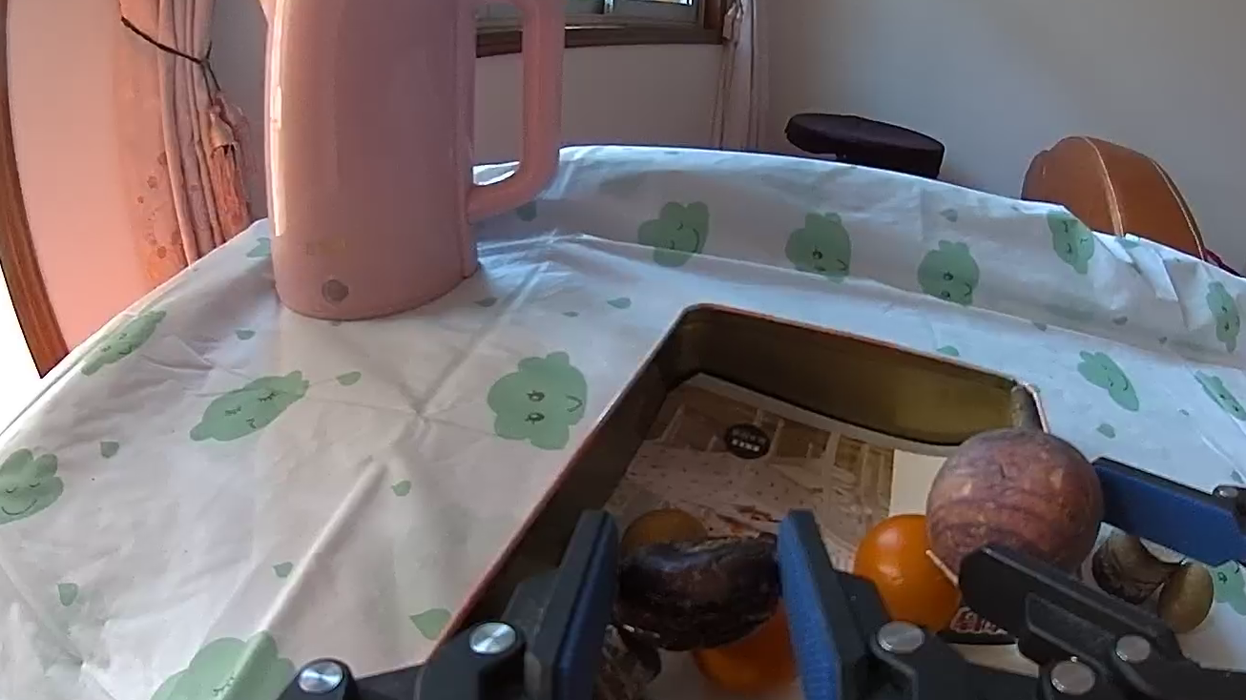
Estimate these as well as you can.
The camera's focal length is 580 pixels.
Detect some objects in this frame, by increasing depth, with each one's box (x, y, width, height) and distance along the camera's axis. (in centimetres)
1. orange fruit: [693, 605, 103, 89]; 13.4 cm
2. orange fruit: [852, 514, 108, 117]; 16.0 cm
3. rectangular metal tray: [457, 306, 587, 322]; 23.5 cm
4. brown leather chair: [1022, 136, 184, 121]; 108.2 cm
5. black stool: [785, 113, 160, 66]; 184.7 cm

